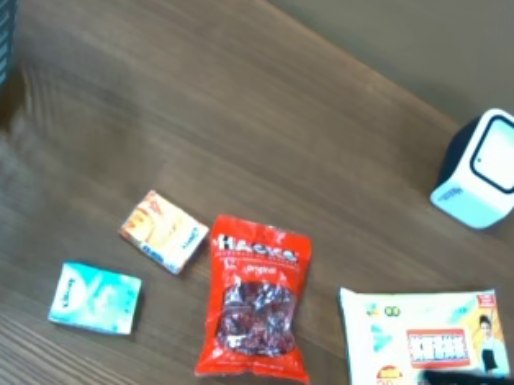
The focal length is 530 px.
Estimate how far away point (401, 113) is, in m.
0.712
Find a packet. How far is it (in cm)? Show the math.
Pixel: (262, 254)
Edge pixels: (252, 372), (261, 225)
Size in the image = sqrt((261 - 252)^2 + (372 - 225)^2) = 147 px
Physical size ≈ 15.3 cm
Depth = focal length * physical size / size in the image = 530 * 15.3 / 147 = 55.2 cm
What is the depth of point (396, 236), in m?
0.645
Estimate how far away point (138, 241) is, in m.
0.520
